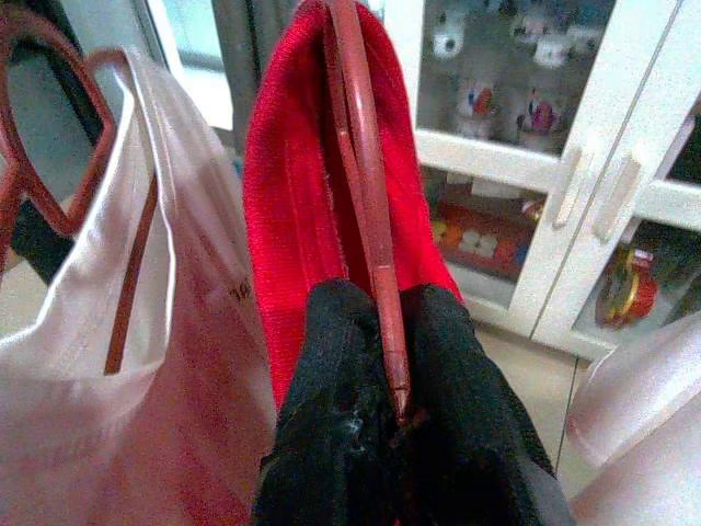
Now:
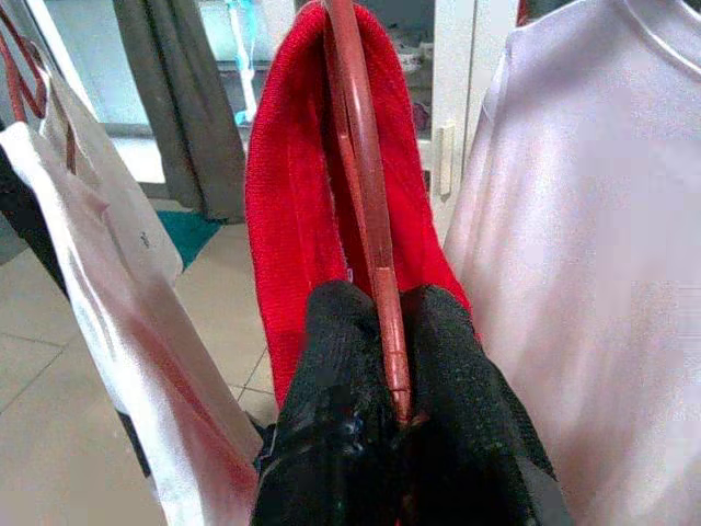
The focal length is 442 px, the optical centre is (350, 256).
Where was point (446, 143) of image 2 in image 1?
[580, 165]
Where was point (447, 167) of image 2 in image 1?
[573, 193]
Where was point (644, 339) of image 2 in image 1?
out of view
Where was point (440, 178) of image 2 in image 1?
[561, 203]
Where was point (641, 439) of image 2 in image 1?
out of view
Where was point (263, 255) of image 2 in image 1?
moved
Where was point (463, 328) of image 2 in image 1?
on the gripper
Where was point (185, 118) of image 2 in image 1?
[265, 72]
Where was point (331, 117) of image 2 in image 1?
moved
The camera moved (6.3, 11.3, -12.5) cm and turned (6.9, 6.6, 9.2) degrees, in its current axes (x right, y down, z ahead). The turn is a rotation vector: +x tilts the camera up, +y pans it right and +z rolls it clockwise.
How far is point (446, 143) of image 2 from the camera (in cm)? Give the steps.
Same point in image 1: (580, 165)
Lens distortion: small
Without the rotation = (580, 165) rotated by (-6.9, -6.6, -9.2) degrees = (503, 193)
Disparity in x = 503 − 446 = 57 px
Pixels from centre = 503 − 350 = 153 px
Depth = (focal length × move right − pixels from centre × move ahead) ÷ disparity = (442 × 6.3 − 153 × (-12.5)) ÷ 57 = (2784.6 − (-1912.5)) ÷ 57 = 4697.1 ÷ 57 = 82.4 cm
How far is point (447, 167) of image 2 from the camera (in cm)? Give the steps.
Same point in image 1: (573, 193)
Lens distortion: small
Without the rotation = (573, 193) rotated by (-6.9, -6.6, -9.2) degrees = (502, 219)
Disparity in x = 502 − 447 = 55 px
Pixels from centre = 502 − 350 = 152 px
Depth = (focal length × move right − pixels from centre × move ahead) ÷ disparity = (442 × 6.3 − 152 × (-12.5)) ÷ 55 = (2784.6 − (-1900)) ÷ 55 = 4684.6 ÷ 55 = 85.2 cm
